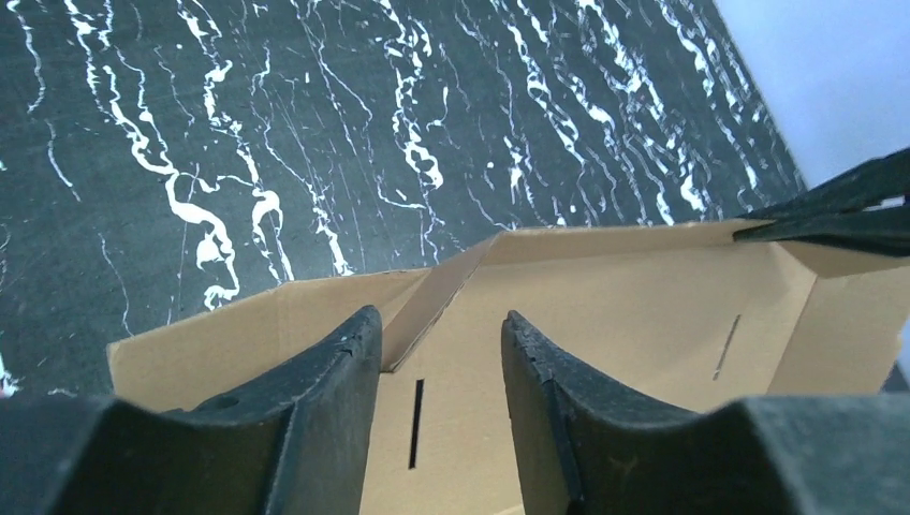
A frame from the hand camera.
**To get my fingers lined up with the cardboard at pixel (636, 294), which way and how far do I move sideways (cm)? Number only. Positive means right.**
11.6

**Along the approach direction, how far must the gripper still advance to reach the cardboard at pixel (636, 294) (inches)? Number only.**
3.2

